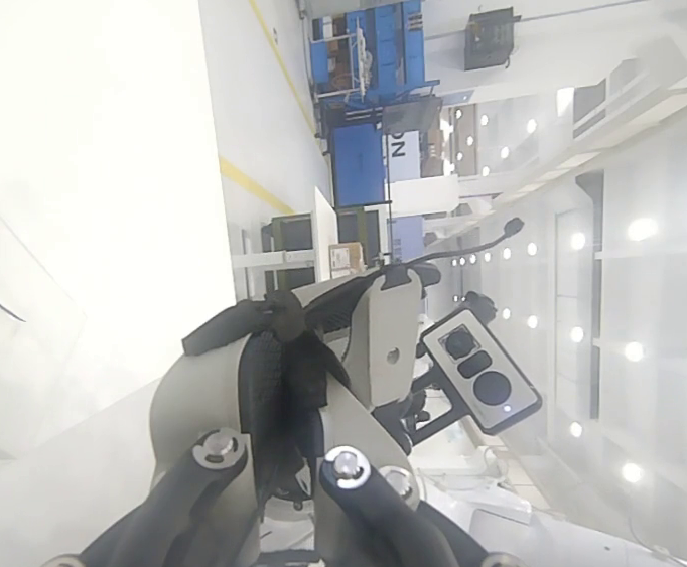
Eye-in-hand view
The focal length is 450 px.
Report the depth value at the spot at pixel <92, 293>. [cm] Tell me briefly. In this image, the depth of the spot at pixel <92, 293> is roughly 32.1 centimeters.
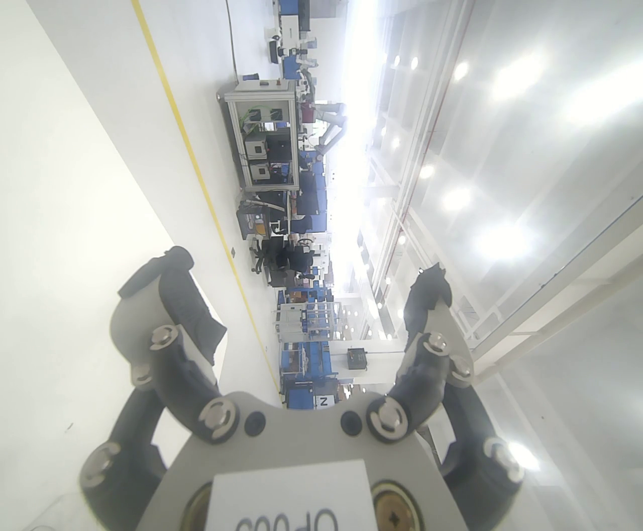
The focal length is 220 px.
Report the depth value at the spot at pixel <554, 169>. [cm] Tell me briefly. In this image, the depth of the spot at pixel <554, 169> is roughly 260.8 centimeters.
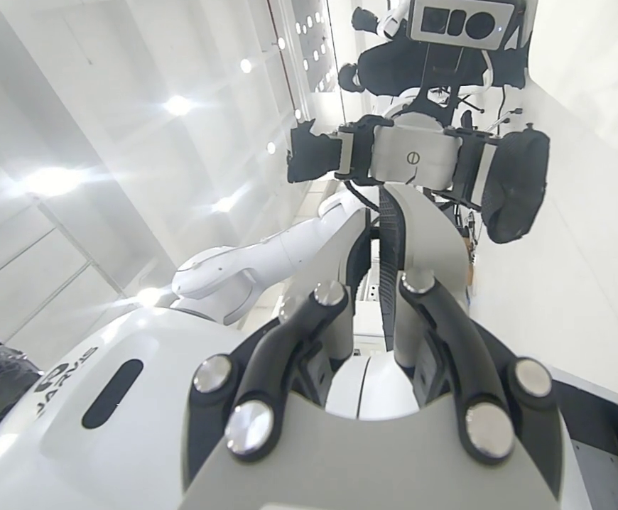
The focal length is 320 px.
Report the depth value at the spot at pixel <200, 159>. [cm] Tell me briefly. In this image, the depth of the spot at pixel <200, 159> is roughly 561.7 centimeters.
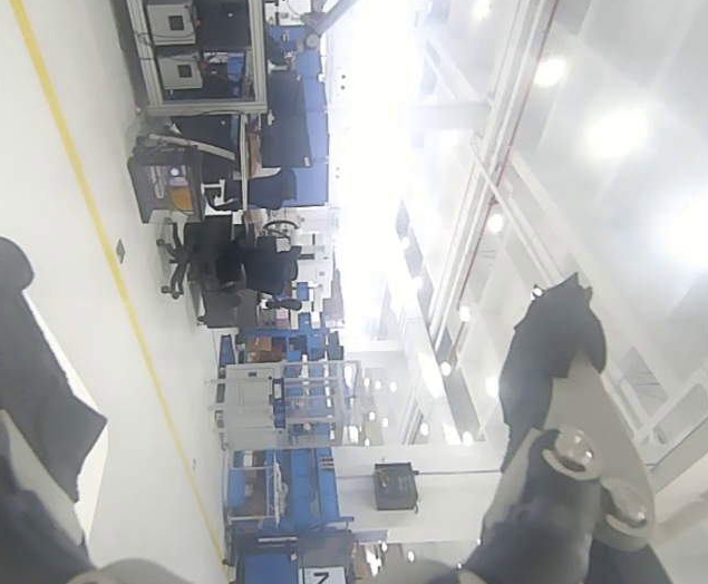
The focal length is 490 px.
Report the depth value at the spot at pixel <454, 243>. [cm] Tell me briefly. In this image, the depth of the spot at pixel <454, 243> is roughly 651.1 centimeters.
